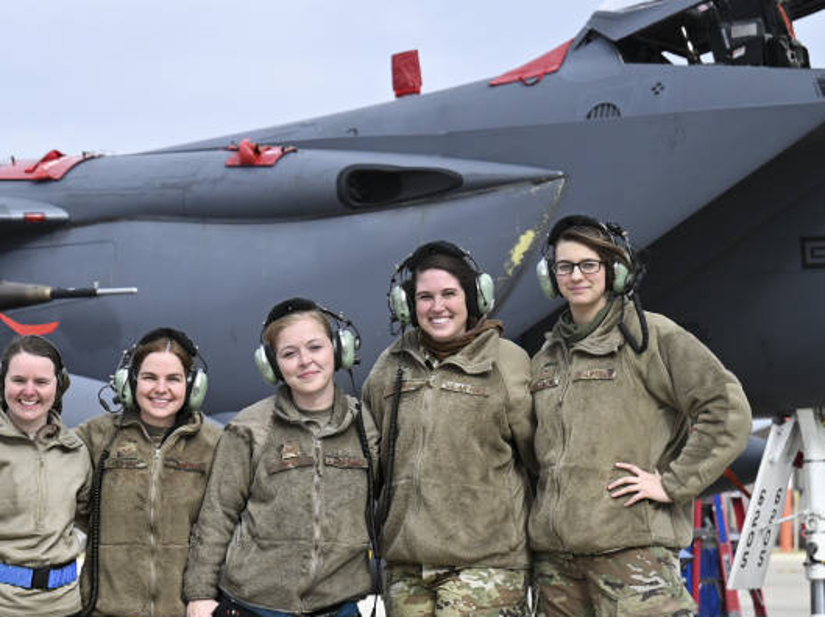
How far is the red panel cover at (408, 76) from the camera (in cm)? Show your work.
Edge pixels: (403, 51), (409, 96)
True size: about 28.6 cm
Apparent size = sqrt((409 - 403)^2 + (96 - 51)^2) = 45 px
Focal length: about 1990 px
Distance = focal length * true size / apparent size = 1990 * 28.6 / 45 = 1264.8 cm
